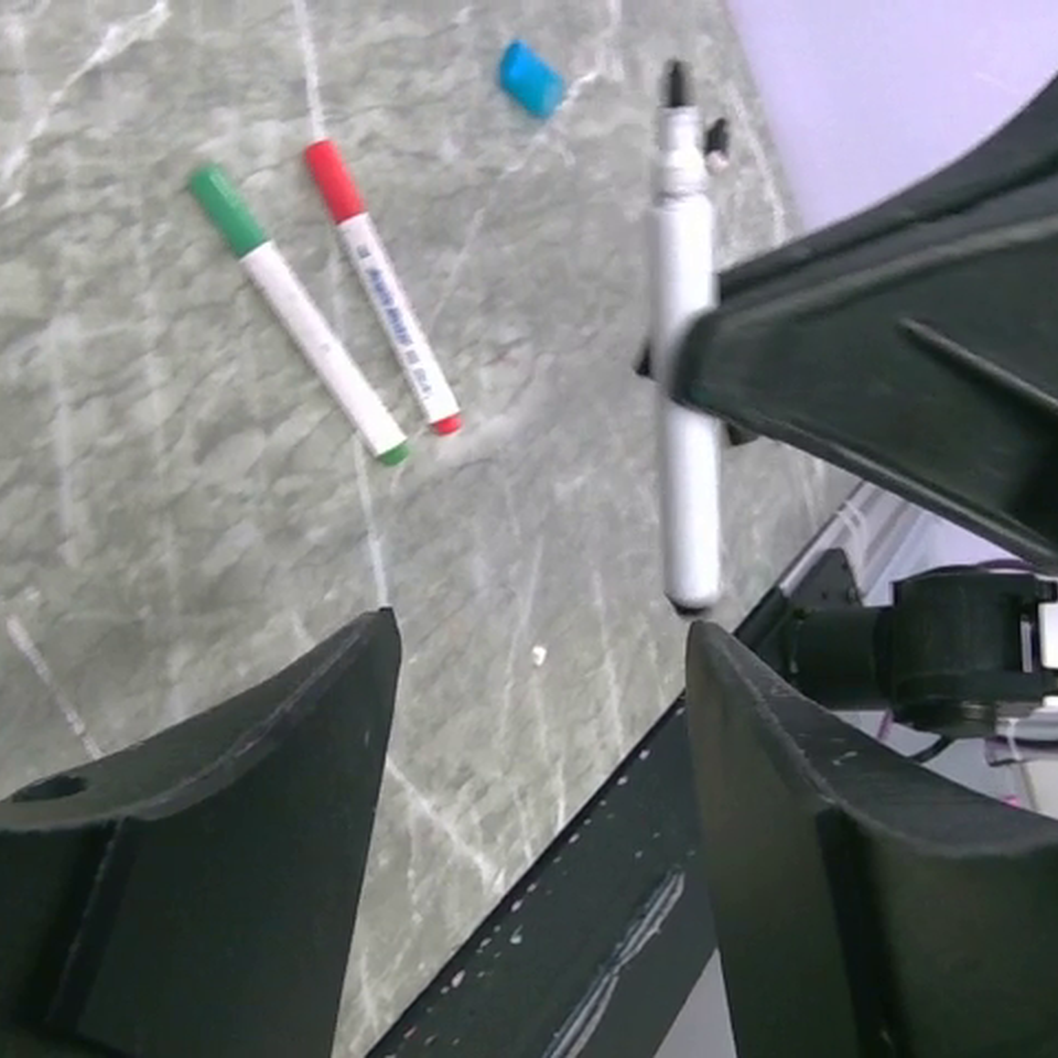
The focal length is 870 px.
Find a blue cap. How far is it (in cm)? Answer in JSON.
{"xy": [527, 78], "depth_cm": 42.4}
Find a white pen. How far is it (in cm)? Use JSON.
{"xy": [679, 221], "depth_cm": 11.1}
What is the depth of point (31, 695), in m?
0.242
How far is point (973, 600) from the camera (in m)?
0.443
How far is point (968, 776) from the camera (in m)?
0.742
